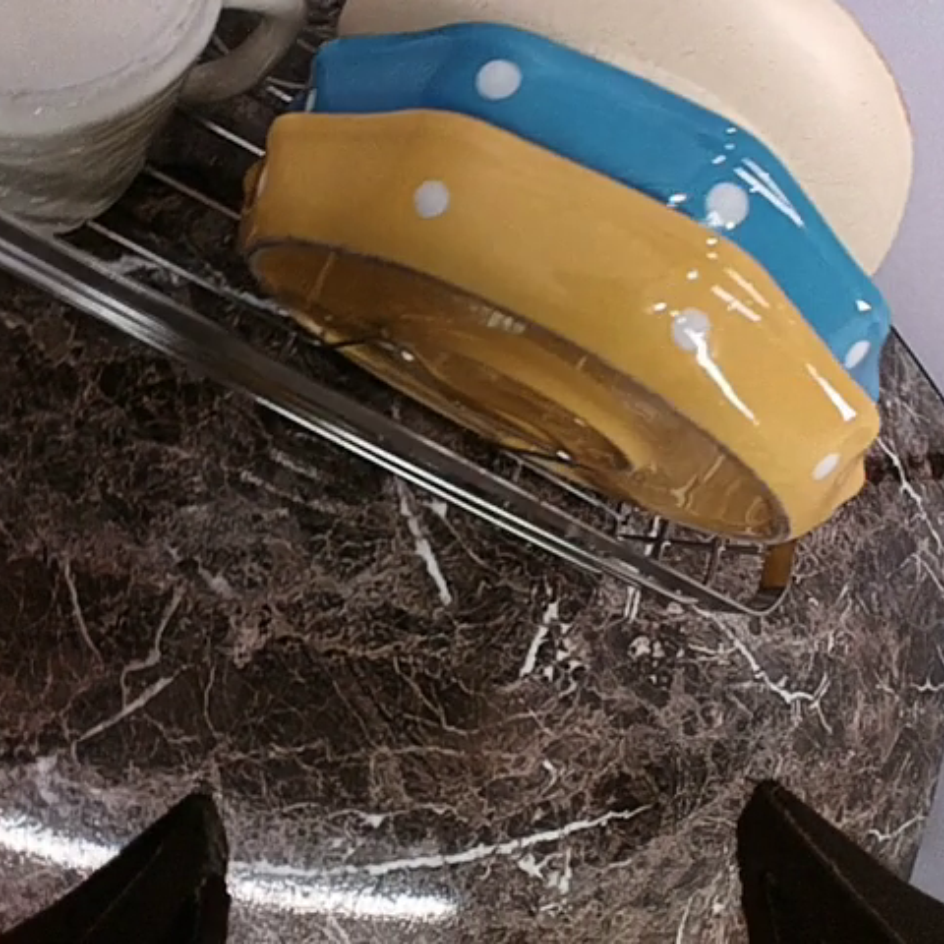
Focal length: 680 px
In this photo, the way the rack @ (117, 270) must go, left or right, to reach the blue plate @ (561, 99) is right.
the depth move for the rack @ (117, 270) to reach the yellow plate @ (585, 325), relative to the camera, is closer
To place the rack @ (117, 270) at the yellow plate @ (585, 325), the robot would have to move it horizontally to the right in the image.
Along the image's vertical axis, the yellow plate @ (585, 325) is displaced from the blue plate @ (561, 99) in this direction: down.
